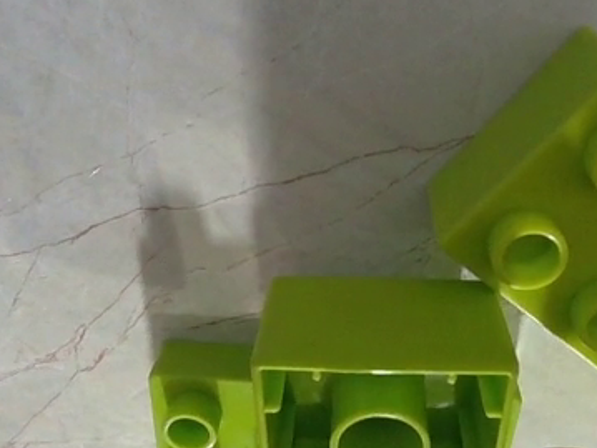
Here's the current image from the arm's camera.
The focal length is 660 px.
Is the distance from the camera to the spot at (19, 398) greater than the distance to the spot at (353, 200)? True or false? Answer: True
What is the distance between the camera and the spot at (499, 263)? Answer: About 8.0 cm from the camera.
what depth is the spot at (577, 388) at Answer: Roughly 11.7 cm from the viewpoint.
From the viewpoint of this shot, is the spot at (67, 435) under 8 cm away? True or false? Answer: False
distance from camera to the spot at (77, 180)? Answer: 10.6 cm or so.
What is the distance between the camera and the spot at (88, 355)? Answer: About 12.3 cm.
